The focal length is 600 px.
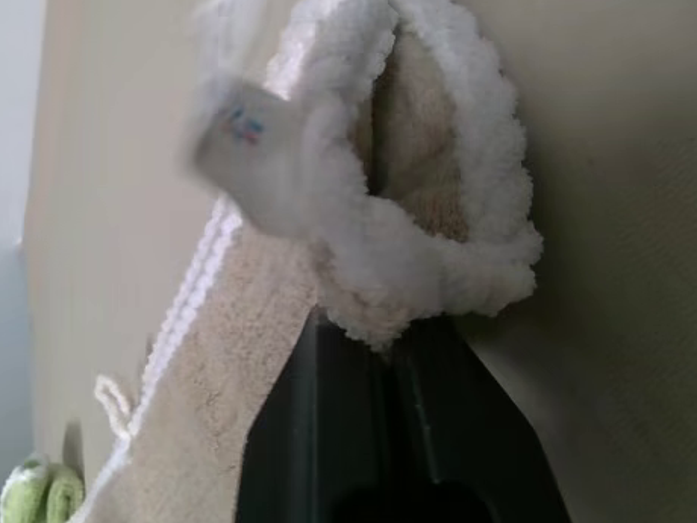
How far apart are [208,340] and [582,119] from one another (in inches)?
3.73

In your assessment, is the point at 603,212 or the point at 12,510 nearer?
the point at 603,212

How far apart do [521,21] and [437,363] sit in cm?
5.3

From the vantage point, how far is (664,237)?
0.242 ft

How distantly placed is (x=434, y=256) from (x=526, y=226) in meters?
0.017

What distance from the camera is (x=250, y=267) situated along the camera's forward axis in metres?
0.123

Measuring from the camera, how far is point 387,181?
0.100 m

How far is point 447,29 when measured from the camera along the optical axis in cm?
9.4

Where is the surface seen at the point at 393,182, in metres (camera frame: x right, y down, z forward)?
(0.007, -0.013, 0.099)

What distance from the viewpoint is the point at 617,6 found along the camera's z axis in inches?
3.03

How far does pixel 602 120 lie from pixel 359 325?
4.1 centimetres

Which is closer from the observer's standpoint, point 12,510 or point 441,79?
point 441,79

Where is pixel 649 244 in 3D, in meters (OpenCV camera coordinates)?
(0.037, -0.002, 0.075)

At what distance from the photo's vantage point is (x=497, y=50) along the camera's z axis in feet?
0.298

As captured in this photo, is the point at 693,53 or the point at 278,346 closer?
the point at 693,53

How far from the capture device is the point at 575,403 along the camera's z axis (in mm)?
82

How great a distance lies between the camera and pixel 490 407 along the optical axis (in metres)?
0.065
